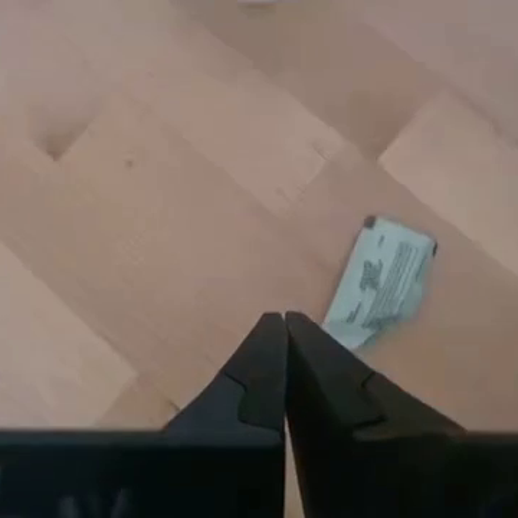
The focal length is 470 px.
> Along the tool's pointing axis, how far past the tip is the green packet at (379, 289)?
4 inches
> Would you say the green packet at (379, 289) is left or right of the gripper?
right
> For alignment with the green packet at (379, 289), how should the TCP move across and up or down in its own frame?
right by 2 inches; down by 1 inch
